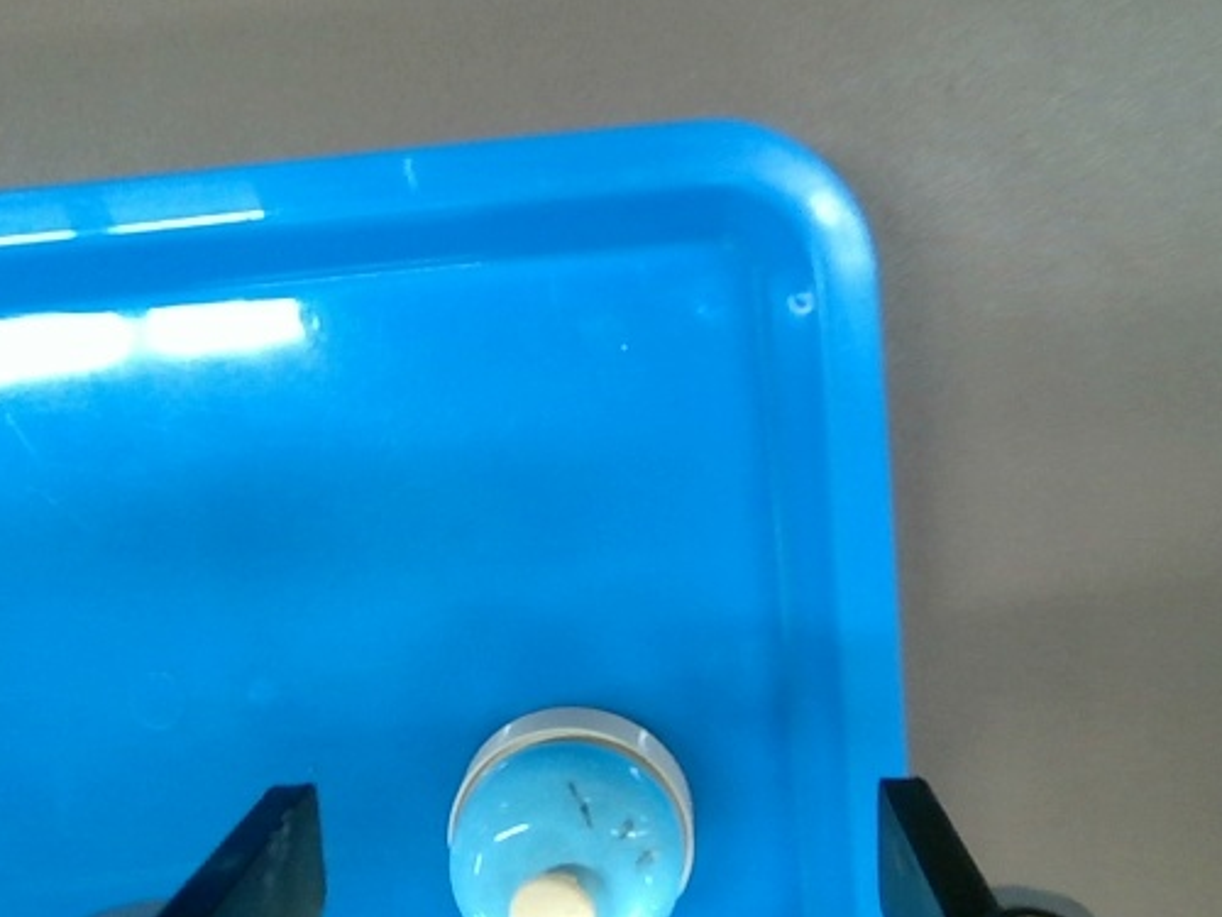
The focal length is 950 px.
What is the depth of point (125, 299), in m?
0.24
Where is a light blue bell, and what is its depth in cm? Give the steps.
Position in the image: (570, 839)
Edge pixels: (448, 843), (695, 843)
Span in the image = 695 - 448 = 247 px
Real span ≈ 6.1 cm
Distance from the camera = focal length * real span / span in the image = 950 * 6.1 / 247 = 23.5 cm
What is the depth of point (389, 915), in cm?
26.3
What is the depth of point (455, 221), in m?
0.21
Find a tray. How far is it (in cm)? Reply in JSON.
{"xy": [362, 500], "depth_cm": 24.5}
